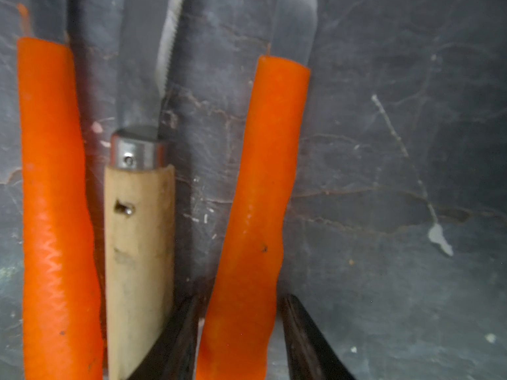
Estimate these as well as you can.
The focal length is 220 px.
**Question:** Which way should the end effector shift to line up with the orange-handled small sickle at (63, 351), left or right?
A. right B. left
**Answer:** B.

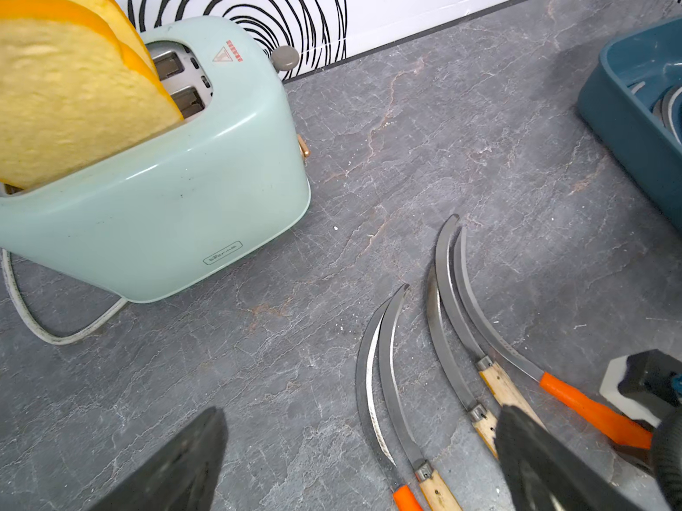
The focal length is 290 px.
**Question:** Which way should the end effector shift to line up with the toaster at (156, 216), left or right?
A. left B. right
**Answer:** A.

